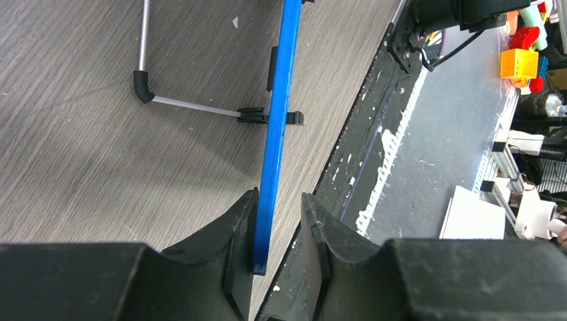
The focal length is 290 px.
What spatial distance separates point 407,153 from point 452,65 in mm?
233

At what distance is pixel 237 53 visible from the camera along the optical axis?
0.292 meters

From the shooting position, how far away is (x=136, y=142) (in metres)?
0.244

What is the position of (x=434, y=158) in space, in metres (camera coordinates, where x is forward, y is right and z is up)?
(0.562, 0.297, 0.007)

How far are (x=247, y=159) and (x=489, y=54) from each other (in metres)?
0.699

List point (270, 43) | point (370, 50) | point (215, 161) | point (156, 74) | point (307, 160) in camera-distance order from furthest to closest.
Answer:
point (370, 50)
point (307, 160)
point (270, 43)
point (215, 161)
point (156, 74)

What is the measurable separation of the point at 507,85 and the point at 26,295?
3.316 ft

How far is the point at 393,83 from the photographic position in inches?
18.01

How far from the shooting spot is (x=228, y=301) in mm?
69

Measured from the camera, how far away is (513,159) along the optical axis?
2.557ft

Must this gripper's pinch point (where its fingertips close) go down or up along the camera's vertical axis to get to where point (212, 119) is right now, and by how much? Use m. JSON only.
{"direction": "up", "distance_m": 0.060}

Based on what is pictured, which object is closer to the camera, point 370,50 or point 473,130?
point 370,50

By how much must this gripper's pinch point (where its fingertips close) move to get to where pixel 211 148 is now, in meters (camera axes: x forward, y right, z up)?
(0.136, -0.068, 0.032)

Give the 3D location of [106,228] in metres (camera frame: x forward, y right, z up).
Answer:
(0.236, -0.145, -0.054)

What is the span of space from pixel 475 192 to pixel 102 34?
2.630 feet

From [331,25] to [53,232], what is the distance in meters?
0.361

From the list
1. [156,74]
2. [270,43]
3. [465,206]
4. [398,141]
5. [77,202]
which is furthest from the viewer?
[465,206]

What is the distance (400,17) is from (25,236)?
527 mm

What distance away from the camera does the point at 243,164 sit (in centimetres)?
30.7

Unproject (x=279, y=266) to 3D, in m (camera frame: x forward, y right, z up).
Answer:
(0.354, -0.004, -0.128)

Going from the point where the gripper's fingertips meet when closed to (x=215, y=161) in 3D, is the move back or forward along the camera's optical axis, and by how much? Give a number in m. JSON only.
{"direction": "forward", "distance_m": 0.139}

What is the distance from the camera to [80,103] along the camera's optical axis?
21.7 cm

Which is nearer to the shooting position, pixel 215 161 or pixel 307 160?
pixel 215 161

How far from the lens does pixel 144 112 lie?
0.246 metres

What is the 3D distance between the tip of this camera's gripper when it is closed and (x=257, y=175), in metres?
0.172

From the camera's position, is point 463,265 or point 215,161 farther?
point 215,161

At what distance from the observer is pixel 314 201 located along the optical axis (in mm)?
122
